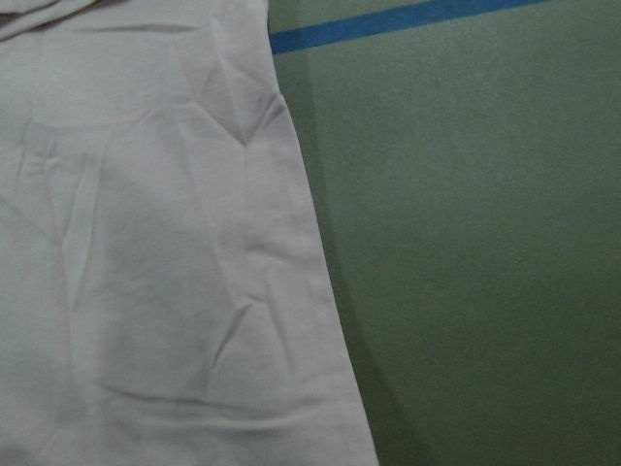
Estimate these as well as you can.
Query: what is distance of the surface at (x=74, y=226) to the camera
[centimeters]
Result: 19.2cm.
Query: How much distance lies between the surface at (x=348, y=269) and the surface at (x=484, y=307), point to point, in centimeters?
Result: 5.0cm.
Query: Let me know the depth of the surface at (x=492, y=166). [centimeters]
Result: 16.7cm.
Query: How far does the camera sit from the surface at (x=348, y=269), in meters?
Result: 0.170m.
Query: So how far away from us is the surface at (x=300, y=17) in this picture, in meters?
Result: 0.191m.
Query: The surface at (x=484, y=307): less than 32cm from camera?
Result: Yep.
